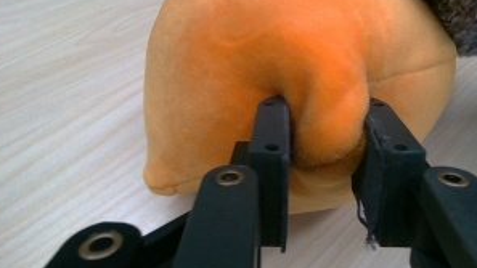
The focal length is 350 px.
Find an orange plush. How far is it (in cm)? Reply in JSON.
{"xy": [294, 23], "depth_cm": 9.0}
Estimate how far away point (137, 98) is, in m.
0.209
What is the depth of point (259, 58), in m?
0.095
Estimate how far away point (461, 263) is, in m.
0.055
